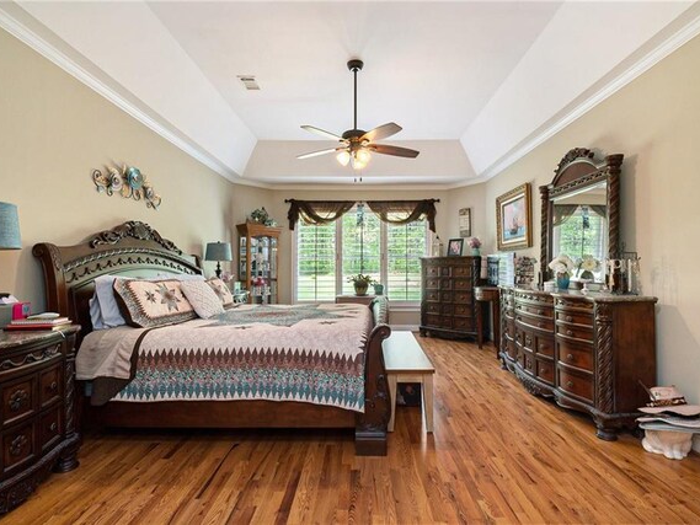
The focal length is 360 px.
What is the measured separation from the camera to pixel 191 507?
6.09ft

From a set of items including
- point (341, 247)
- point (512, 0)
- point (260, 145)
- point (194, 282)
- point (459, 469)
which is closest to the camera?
point (459, 469)

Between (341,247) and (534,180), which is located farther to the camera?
(341,247)

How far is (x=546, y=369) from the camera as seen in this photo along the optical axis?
123 inches

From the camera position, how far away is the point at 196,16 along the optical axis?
2.84 meters

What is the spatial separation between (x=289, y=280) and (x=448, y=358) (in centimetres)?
326

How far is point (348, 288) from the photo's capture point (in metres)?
6.67

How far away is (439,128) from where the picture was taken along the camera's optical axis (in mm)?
5174

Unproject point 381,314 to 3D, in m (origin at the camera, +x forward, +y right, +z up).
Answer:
(5.34, 0.48, -0.77)

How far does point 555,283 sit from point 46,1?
438cm

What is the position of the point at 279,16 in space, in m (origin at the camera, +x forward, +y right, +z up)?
(2.83, -0.55, 1.93)

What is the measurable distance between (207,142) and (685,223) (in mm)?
4758

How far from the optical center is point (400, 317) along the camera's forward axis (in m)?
6.67

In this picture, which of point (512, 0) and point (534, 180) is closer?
point (512, 0)

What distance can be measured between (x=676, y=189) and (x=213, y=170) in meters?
5.21

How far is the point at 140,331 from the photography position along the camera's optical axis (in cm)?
255

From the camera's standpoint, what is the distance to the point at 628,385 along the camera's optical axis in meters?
2.52

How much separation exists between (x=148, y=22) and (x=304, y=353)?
9.28ft

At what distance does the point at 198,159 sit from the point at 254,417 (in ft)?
11.9

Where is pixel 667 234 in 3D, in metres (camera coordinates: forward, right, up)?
(2.52, 2.27, 0.20)

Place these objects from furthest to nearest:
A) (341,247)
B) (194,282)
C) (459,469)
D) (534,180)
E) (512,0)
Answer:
(341,247), (534,180), (194,282), (512,0), (459,469)

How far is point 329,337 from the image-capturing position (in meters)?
2.44

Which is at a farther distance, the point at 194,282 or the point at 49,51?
the point at 194,282
